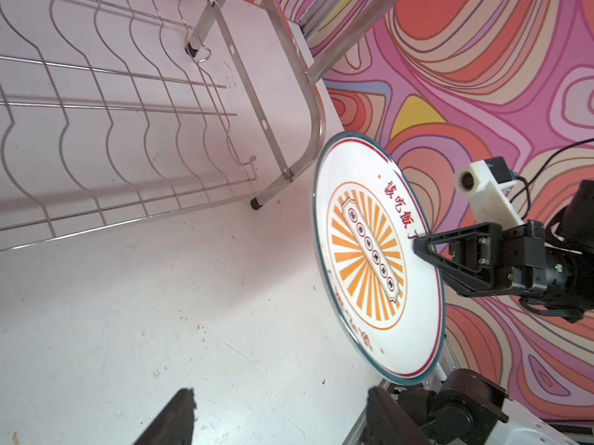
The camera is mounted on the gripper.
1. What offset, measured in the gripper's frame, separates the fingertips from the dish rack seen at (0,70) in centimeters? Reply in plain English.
Head 24.3 cm to the left, 10.3 cm up and 22.8 cm forward.
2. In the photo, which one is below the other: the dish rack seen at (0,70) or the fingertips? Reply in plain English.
The fingertips appear below the dish rack seen at (0,70) in the photo.
